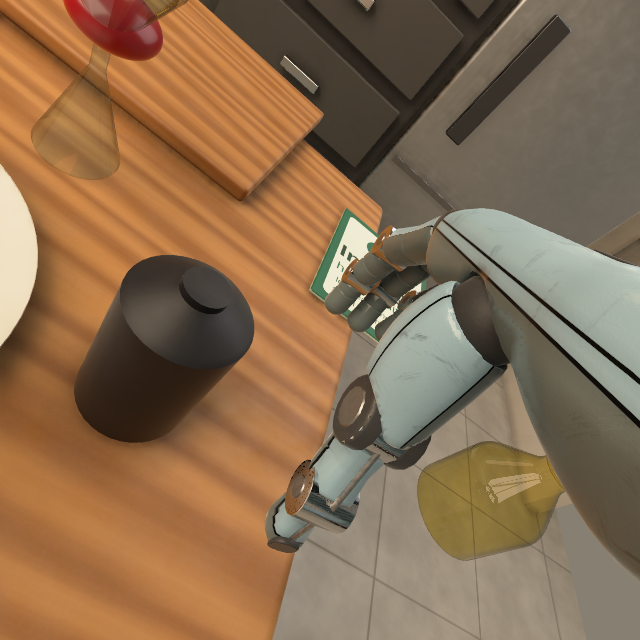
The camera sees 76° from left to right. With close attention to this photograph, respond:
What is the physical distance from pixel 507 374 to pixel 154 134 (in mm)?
2668

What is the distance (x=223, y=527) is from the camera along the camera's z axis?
0.36m

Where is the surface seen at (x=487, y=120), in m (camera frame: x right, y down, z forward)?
(0.700, -0.834, 1.697)

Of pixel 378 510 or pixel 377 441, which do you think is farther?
pixel 378 510

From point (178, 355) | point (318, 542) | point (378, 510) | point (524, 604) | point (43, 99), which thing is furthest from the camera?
point (524, 604)

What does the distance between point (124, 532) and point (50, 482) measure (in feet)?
0.22

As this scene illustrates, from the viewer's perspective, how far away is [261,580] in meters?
0.35

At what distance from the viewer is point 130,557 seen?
304mm

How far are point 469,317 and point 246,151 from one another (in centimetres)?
67.9

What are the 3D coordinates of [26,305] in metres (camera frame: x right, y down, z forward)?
(-0.242, -0.012, 0.335)

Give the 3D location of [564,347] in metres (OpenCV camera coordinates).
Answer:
(0.040, 0.005, 0.067)

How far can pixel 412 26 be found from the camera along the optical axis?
1523 mm

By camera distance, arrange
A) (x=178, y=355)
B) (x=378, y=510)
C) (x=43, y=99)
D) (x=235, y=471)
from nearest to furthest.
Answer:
(x=178, y=355) → (x=235, y=471) → (x=43, y=99) → (x=378, y=510)

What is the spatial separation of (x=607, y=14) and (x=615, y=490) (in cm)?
199.9

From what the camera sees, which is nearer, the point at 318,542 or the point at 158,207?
the point at 158,207

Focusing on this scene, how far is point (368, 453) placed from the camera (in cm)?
12.3

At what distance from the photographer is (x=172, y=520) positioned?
0.34m

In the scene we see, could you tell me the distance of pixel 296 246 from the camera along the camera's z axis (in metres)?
0.68

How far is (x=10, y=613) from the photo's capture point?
0.25 meters

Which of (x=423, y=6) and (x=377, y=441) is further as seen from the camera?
(x=423, y=6)

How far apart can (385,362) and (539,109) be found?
76.71 inches

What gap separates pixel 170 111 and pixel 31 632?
63.4 cm

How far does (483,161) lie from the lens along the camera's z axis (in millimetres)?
1795
